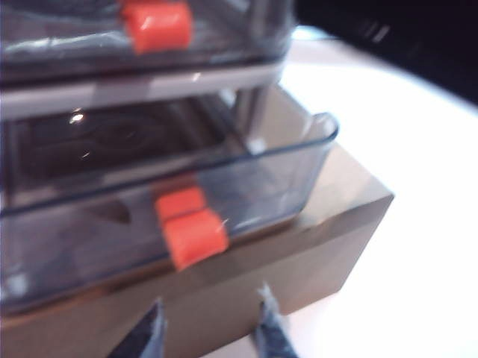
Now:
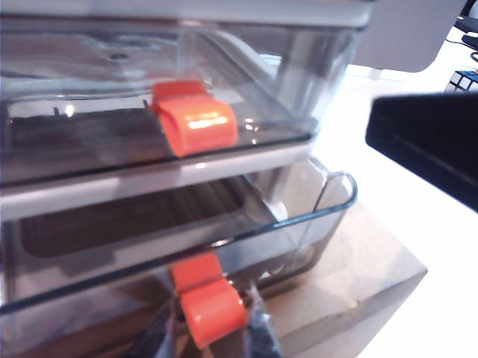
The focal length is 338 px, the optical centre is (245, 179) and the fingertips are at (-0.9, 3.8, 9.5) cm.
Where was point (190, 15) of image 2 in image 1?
out of view
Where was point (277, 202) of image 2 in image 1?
[256, 137]
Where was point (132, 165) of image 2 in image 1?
[105, 74]
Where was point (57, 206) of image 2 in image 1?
[41, 109]
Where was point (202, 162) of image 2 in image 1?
[169, 75]
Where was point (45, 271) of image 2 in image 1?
[40, 189]
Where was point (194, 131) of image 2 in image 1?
[150, 30]
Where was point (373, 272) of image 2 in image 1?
[342, 195]
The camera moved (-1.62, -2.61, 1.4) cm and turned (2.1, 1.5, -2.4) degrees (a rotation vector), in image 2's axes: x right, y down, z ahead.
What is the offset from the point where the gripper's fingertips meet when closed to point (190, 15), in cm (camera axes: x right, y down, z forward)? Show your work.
Same point in image 1: out of view, so can't triangulate
Depth ≈ 7.7 cm
Right of the camera = (x − centre x) × depth ÷ focal length = (190 − 245) × 7.7 ÷ 338 = -1.3 cm
Down from the camera = (y − centre y) × depth ÷ focal length = (15 − 179) × 7.7 ÷ 338 = -3.7 cm
From the fingertips = (right, down, depth) − fingertips = (-1.3, -3.7, 7.7) − (-0.9, 3.8, 9.5) = (-0.4, -7.5, -1.8) cm
If I closed now, would that point be between the fingertips? no
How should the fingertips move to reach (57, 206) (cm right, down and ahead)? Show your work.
Same point in image 1: (41, 109)
Lens distortion: small
Without the rotation = (41, 109) rotated by (-2.1, -1.5, 2.4) degrees = (33, 112)
Shift in y = 112 − 206 = -94 px
Pixels from centre = 112 − 179 = -67 px
Depth = (focal length × move down − pixels from centre × move ahead) ÷ shift = (338 × (-2.61) − (-67) × 1.4) ÷ (-94) = (-882.18 − (-93.8)) ÷ (-94) = -788.38 ÷ (-94) = 8.4 cm
Right of the camera = (x − centre x) × depth ÷ focal length = (57 − 245) × 8.4 ÷ 338 = -4.7 cm
Down from the camera = (y − centre y) × depth ÷ focal length = (206 − 179) × 8.4 ÷ 338 = 0.7 cm
From the fingertips = (right, down, depth) − fingertips = (-4.7, 0.7, 8.4) − (-0.9, 3.8, 9.5) = (-3.8, -3.1, -1.1) cm
If I closed now, would that point be between the fingertips? no
